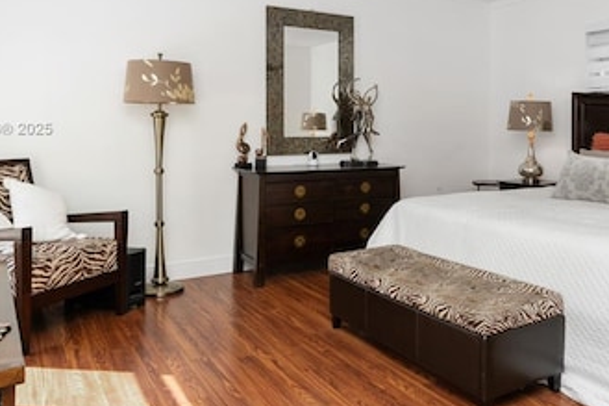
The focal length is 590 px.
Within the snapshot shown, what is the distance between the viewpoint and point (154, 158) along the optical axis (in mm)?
4438

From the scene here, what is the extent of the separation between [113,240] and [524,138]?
12.2 feet

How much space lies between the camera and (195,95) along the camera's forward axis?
4453 mm

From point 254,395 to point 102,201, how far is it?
218 centimetres

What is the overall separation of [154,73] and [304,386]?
2269mm

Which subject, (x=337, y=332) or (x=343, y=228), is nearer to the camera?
(x=337, y=332)

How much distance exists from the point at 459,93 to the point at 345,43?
141 centimetres

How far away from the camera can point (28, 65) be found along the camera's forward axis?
4063 millimetres

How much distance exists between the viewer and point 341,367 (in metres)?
2.91

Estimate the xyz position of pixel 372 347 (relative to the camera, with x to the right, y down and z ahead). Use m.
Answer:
(0.37, 0.74, 3.14)

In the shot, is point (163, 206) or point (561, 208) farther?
point (163, 206)

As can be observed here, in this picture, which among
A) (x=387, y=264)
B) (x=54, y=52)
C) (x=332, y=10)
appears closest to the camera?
(x=387, y=264)

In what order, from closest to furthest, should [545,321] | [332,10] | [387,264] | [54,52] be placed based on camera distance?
[545,321] → [387,264] → [54,52] → [332,10]

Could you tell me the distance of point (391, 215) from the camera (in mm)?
3754

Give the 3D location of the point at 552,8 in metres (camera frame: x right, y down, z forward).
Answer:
(2.25, -1.76, 4.92)

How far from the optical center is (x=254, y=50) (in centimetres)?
467

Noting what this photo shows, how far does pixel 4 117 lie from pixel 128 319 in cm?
150

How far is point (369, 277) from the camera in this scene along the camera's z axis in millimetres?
3003

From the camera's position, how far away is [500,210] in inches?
127

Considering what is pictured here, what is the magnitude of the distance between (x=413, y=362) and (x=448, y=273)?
0.44 m

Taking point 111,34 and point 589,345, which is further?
point 111,34

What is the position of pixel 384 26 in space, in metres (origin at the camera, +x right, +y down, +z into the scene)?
(0.72, -1.59, 5.16)

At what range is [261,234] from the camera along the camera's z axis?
172 inches
